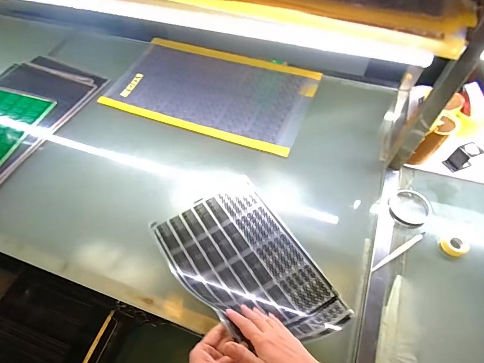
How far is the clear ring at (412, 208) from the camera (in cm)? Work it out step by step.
Opposite edges: (388, 208), (431, 208)
Actual span ~ 9.2 cm
Span in pixels = 431 - 388 = 43 px
Focal length ~ 300 px
Distance from the camera = focal length * actual span / span in pixels = 300 * 9.2 / 43 = 64.2 cm
